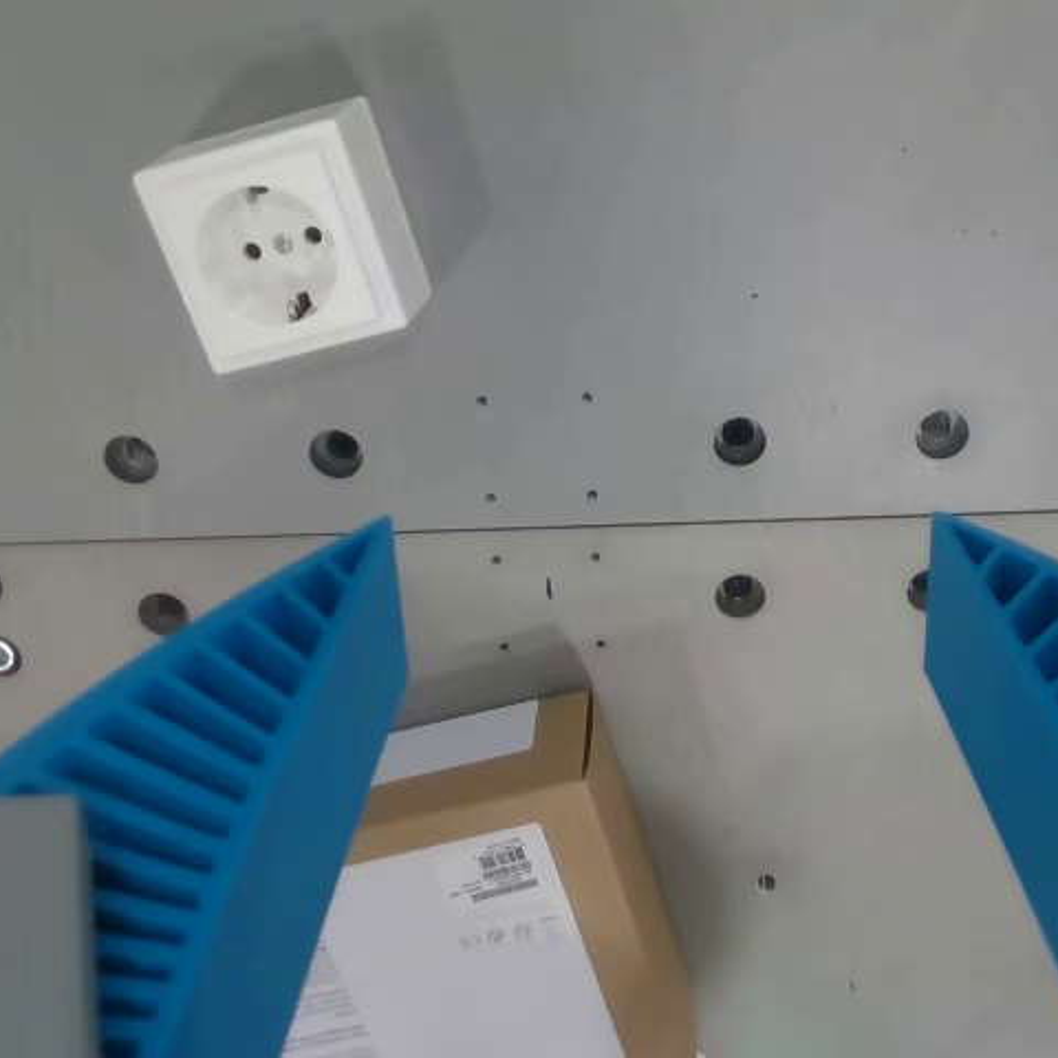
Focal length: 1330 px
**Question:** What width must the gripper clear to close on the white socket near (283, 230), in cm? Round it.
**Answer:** It's about 7cm across.

